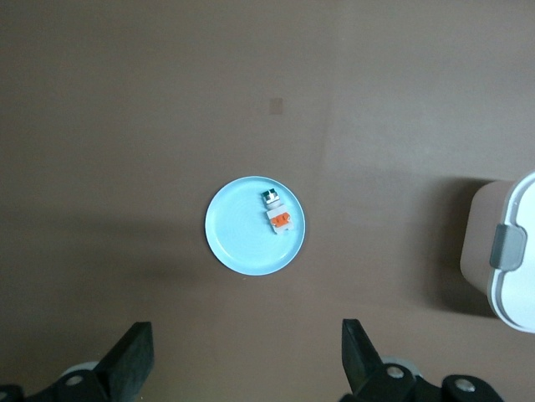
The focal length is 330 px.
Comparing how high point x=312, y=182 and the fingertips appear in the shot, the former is higher.
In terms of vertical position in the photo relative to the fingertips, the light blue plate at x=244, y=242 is further up.
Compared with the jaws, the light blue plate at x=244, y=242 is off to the left.
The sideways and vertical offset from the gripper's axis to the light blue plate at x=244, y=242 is 40mm left and 48mm down.
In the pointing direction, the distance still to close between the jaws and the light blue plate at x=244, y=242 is 446mm.
